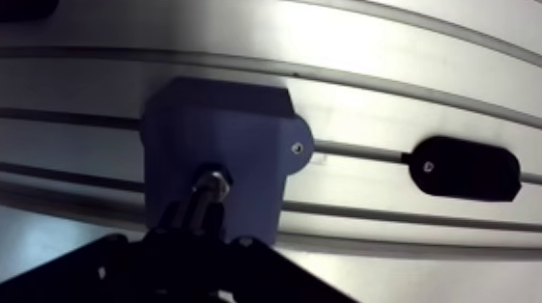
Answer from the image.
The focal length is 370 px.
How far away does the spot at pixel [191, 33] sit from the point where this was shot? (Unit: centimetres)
22.7
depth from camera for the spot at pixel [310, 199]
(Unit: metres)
0.272
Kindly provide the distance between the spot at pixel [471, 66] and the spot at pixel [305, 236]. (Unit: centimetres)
18.3
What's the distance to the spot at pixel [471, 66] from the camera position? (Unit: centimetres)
23.5
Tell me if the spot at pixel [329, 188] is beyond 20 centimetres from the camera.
Yes
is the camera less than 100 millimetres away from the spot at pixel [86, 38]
No
